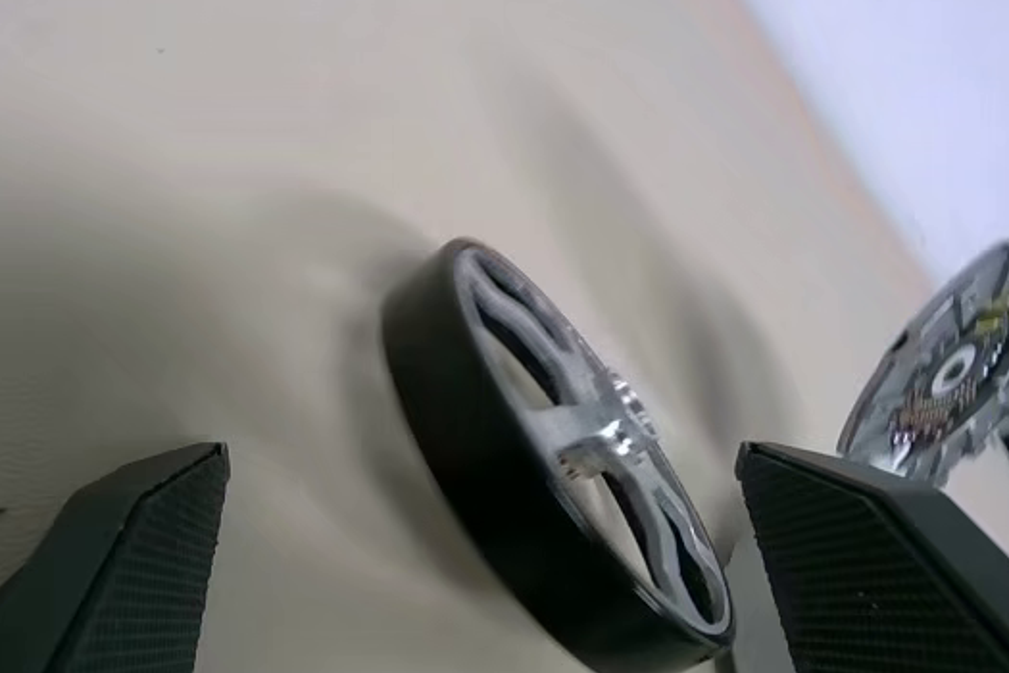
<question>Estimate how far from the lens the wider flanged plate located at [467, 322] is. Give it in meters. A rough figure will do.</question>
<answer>0.12 meters.</answer>
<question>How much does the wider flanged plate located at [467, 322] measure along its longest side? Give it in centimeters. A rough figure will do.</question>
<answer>8 centimeters.</answer>
